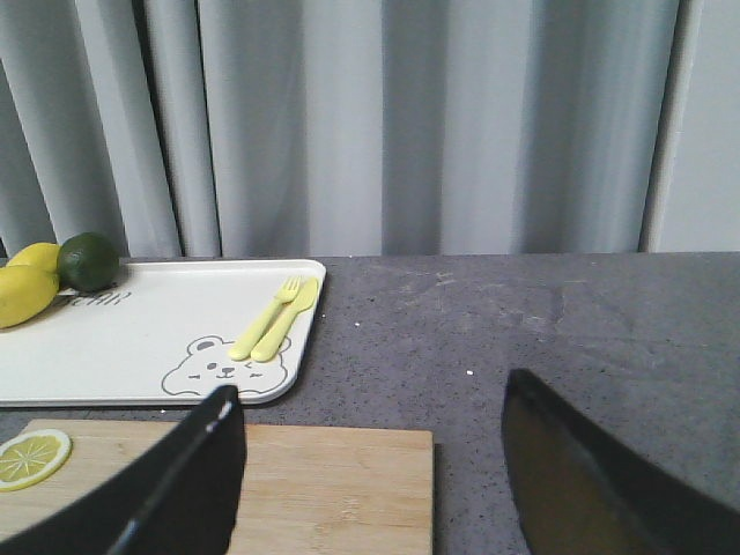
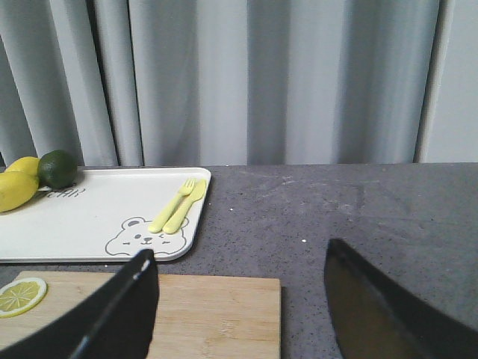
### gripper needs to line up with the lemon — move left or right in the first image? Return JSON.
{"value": "left"}

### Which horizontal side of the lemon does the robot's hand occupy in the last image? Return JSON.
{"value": "right"}

